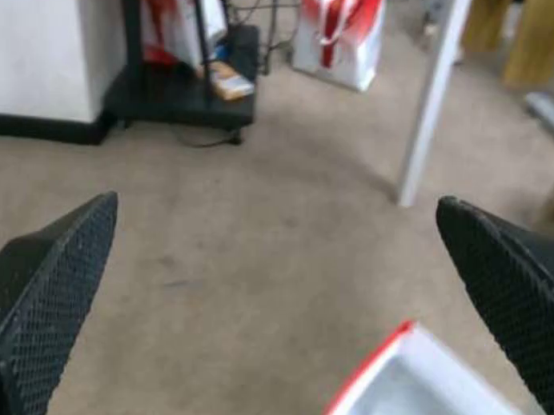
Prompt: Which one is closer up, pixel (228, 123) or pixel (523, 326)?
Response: pixel (523, 326)

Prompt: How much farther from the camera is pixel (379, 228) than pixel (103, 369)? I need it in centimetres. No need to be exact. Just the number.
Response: 33

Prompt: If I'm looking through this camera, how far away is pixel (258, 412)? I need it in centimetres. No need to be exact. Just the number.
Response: 55

